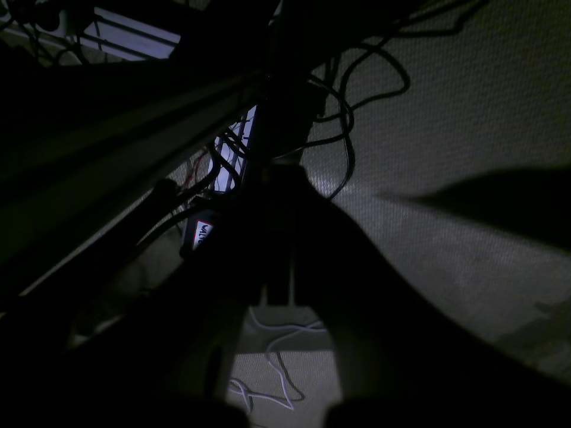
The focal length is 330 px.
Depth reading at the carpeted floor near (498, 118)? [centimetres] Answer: The camera is separated from the carpeted floor near (498, 118) by 53.7 centimeters.
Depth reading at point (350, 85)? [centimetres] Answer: The camera is separated from point (350, 85) by 53.7 centimeters.
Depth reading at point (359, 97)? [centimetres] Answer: The camera is separated from point (359, 97) by 54.4 centimeters.
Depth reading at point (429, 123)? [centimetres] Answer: The camera is separated from point (429, 123) by 55.3 centimeters.
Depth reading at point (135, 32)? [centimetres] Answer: The camera is separated from point (135, 32) by 47.3 centimeters.
